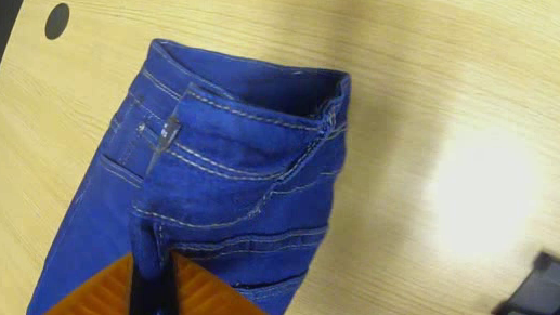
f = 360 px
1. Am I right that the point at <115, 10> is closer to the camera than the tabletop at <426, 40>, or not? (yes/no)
no
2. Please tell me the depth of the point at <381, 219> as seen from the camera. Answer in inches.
8.4 inches
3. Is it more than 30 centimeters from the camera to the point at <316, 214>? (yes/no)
no
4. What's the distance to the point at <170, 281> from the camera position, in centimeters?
11.8 centimeters
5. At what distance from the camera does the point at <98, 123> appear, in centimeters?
29.1 centimeters
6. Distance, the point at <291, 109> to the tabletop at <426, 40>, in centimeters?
10.7 centimeters
